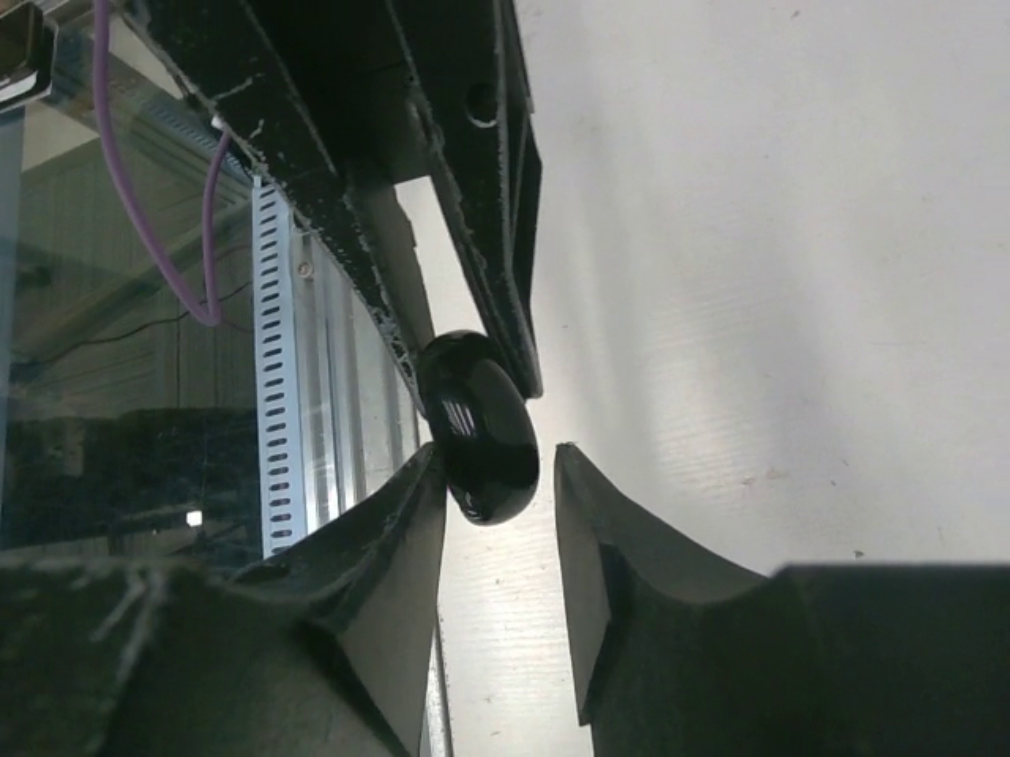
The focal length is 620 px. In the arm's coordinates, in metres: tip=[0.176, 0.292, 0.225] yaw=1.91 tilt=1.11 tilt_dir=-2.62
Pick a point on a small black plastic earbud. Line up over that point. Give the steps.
Small black plastic earbud: pixel (478, 418)
Spot straight below the gripper: (501, 455)
Gap right in the picture ≈ -0.004 m
Gap up in the picture ≈ 0.008 m
Picture right, in the arm's axes = (cos(yaw), sin(yaw)) = (cos(1.91), sin(1.91)) = (-0.333, 0.943)
Picture up, in the arm's axes = (-sin(yaw), cos(yaw)) = (-0.943, -0.333)
Move = gap right * picture right + gap up * picture up = -0.004 * (-0.333, 0.943) + 0.008 * (-0.943, -0.333) = (-0.006, -0.006) m
Goal = tip + move = (0.176, 0.292) + (-0.006, -0.006) = (0.170, 0.286) m
Distance to move = sqrt((-0.006)^2 + (-0.006)^2) = 0.008 m
Already lined up (within 0.02 m)? 0.008 < 0.02, so yes
